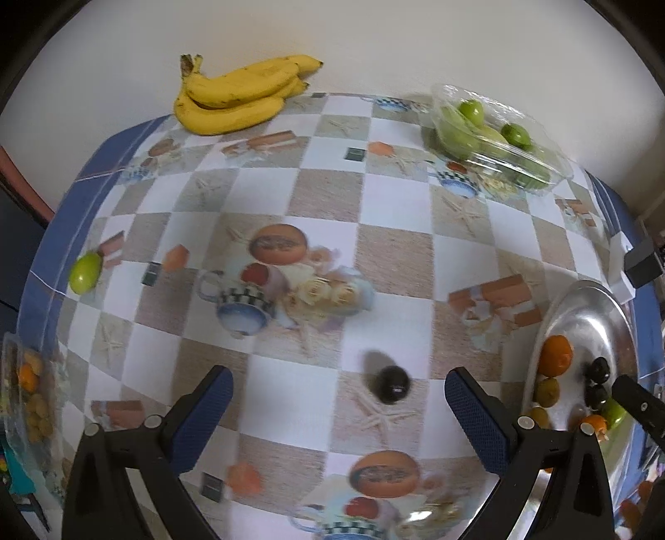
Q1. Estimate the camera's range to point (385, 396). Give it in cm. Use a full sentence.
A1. The camera sees point (385, 396) at a depth of 15.4 centimeters.

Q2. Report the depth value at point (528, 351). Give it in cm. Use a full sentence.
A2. From the viewpoint of this photo, point (528, 351) is 17.5 centimeters away.

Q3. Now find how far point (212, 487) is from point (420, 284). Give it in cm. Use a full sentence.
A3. Going straight from point (420, 284) to point (212, 487) covers 23.9 centimeters.

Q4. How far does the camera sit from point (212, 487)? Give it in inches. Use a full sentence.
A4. Point (212, 487) sits 5.5 inches from the camera.

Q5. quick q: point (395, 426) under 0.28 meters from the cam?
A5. Yes.

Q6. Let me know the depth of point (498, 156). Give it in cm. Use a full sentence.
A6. From the viewpoint of this photo, point (498, 156) is 21.3 centimeters away.

